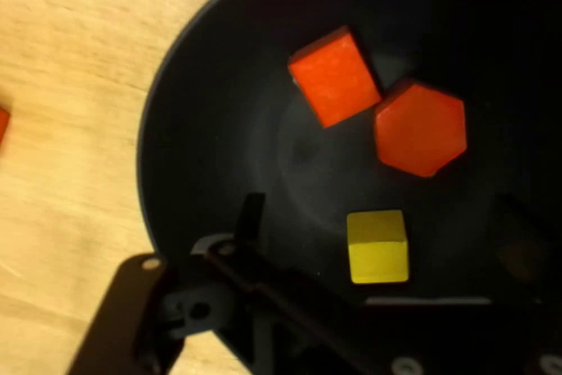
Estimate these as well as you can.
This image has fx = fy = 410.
(1) Tell me if the red hexagonal block at (421,131) would slide into a 9 centimeters opening without touching the sides.
Solution: Yes
(2) Is it the small round glossy black bowl or the small solid yellow block at (377,249) that's farther from the camera?
Solution: The small solid yellow block
(3) Could you tell me whether the bright red square-faced block at (335,79) would fit into a gap 4.7 centimeters wide?
Solution: Yes
(4) What's the distance to the bright red square-faced block at (335,79) from the camera position in cm?
Solution: Approx. 17 centimeters
